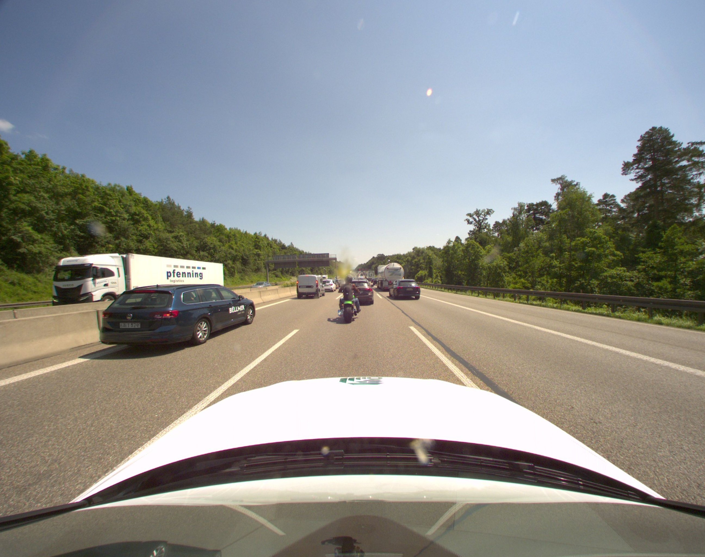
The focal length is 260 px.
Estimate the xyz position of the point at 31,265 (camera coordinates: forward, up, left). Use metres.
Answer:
(28.96, 1.21, 35.80)

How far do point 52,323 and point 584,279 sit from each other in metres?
34.6

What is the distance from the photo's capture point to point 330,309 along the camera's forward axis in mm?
12970

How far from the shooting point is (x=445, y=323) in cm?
862

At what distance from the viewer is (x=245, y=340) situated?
6.58 m

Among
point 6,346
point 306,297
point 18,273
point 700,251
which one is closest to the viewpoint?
point 6,346

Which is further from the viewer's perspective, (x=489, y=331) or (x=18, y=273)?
(x=18, y=273)

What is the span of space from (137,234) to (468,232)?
69448mm

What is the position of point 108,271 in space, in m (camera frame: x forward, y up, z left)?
(20.49, 0.44, 19.35)

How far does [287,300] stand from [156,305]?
13.8 m

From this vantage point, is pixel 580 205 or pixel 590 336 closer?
pixel 590 336

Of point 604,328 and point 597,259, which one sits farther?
point 597,259

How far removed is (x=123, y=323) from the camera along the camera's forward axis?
515 centimetres

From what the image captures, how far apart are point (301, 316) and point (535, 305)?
473 inches

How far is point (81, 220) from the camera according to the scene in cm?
3413

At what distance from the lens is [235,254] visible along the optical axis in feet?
241

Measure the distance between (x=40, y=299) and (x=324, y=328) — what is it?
109 feet

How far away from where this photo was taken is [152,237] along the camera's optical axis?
46.0 metres

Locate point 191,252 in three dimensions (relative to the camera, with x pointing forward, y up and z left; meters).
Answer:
(56.59, 5.24, 35.50)

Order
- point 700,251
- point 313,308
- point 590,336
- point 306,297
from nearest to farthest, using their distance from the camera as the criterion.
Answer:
point 590,336
point 313,308
point 306,297
point 700,251

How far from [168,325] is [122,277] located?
19549 millimetres

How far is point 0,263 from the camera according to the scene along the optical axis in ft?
84.1

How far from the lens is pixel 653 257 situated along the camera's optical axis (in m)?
25.2
